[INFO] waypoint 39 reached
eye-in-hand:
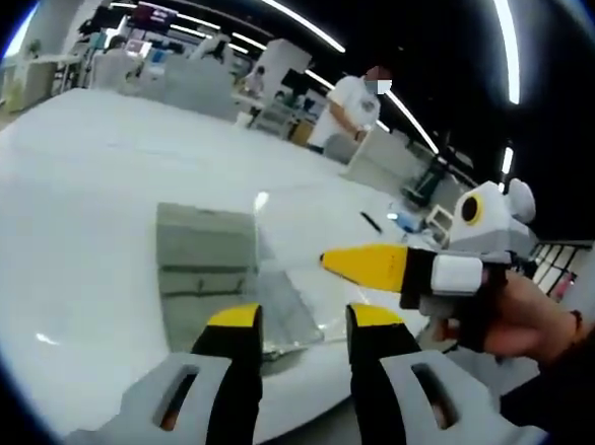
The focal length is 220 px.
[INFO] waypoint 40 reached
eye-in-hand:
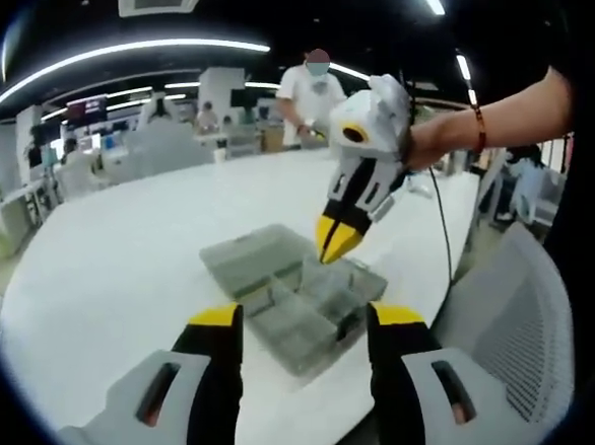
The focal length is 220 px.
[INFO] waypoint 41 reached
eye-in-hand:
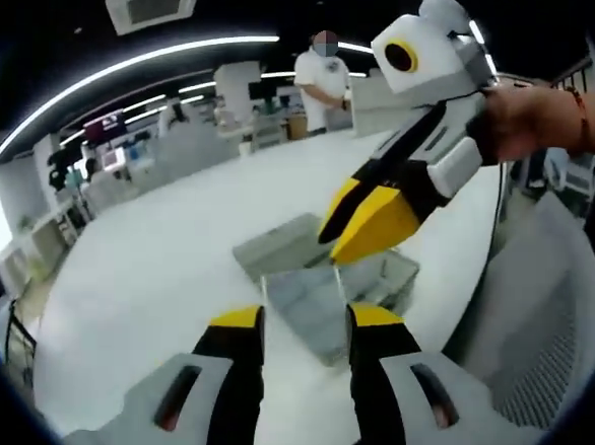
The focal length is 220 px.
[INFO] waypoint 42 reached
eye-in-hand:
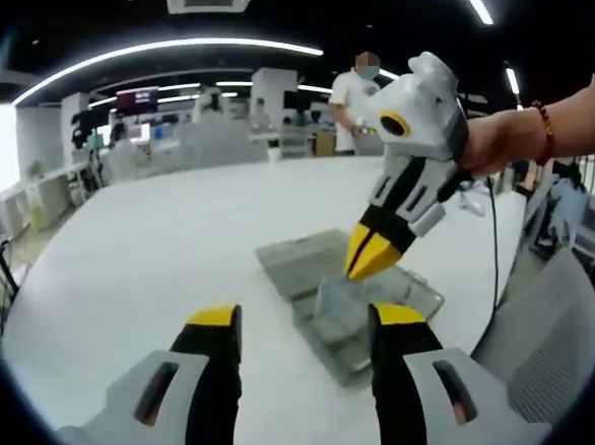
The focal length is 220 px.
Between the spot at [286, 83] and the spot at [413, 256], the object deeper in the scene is the spot at [286, 83].
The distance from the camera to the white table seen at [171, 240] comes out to 0.4 meters.
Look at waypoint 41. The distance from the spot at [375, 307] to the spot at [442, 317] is 0.2 meters.
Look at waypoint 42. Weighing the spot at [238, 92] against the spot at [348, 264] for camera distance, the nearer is the spot at [348, 264].
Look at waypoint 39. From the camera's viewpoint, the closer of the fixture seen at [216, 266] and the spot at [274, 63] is the fixture seen at [216, 266].
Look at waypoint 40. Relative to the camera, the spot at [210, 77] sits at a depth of 3.8 meters.
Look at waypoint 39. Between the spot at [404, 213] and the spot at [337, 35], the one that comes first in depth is the spot at [404, 213].
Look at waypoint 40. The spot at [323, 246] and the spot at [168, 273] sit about 0.3 meters from each other.
